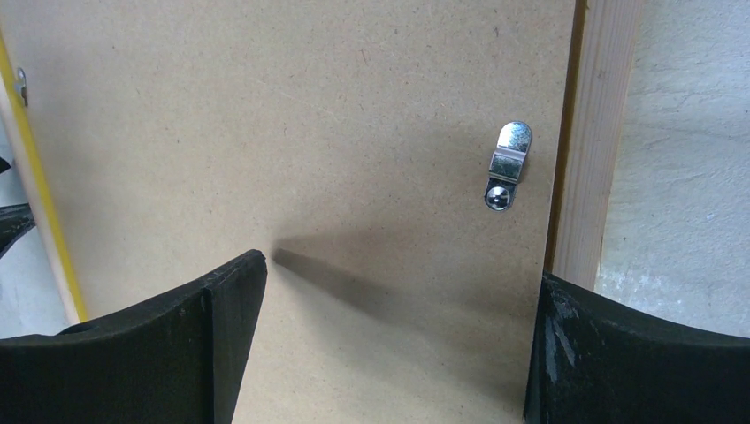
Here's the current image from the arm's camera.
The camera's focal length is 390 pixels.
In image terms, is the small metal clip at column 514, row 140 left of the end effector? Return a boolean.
False
